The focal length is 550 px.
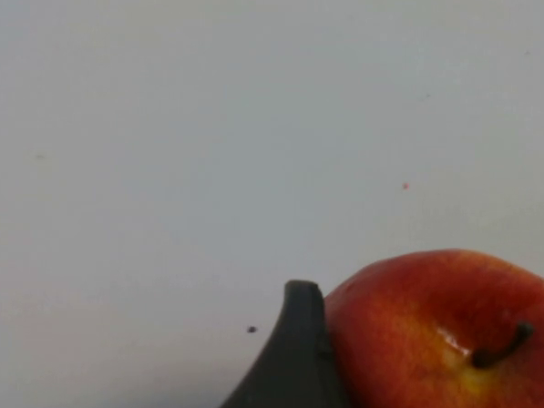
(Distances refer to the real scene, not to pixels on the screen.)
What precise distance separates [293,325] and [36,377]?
159 mm

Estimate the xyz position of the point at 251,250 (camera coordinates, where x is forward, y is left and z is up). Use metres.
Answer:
(0.239, 0.009, -0.021)

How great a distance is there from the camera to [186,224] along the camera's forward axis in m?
0.25

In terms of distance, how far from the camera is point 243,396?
7.2 cm

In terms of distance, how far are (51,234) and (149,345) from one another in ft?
0.25

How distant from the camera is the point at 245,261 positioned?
236 millimetres

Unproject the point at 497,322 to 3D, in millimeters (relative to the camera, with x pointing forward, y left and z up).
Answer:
(111, -45, -24)

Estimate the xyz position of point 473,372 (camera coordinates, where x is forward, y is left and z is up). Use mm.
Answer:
(105, -38, -32)

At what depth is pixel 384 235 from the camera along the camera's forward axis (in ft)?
0.79

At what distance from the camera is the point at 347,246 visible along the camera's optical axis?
0.24 m

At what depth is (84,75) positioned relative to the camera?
31.6 centimetres

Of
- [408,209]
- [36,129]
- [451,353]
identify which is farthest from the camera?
[36,129]

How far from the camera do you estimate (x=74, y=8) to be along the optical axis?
358mm

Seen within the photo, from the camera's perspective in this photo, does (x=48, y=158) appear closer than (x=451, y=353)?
No

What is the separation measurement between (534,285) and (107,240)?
18.4cm

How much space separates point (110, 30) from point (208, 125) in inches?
4.23

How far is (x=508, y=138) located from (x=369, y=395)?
0.20 meters

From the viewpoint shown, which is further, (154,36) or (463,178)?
(154,36)

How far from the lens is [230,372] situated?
0.683 feet

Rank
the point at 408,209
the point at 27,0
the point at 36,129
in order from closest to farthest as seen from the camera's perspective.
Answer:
the point at 408,209 → the point at 36,129 → the point at 27,0

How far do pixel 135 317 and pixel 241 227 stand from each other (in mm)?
60

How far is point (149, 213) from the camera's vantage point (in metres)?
0.25

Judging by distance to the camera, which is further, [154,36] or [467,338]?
[154,36]
